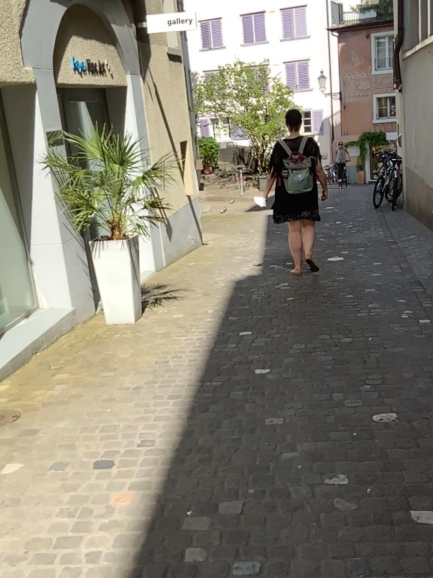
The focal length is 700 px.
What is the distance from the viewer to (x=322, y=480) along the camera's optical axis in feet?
9.49

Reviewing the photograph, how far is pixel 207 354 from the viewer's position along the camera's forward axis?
15.6 ft

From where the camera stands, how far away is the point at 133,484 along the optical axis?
118 inches

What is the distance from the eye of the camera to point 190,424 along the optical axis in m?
3.58

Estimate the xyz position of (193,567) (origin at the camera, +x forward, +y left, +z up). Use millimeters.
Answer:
(2391, 77, -943)

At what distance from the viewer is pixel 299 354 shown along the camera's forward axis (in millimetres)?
4613

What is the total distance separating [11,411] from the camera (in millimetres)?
4002

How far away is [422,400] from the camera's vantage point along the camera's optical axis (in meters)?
3.64

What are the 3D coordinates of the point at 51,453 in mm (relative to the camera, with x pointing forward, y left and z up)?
(3356, 775, -776)

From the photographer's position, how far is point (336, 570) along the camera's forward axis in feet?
7.55

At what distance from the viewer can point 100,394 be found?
13.5ft
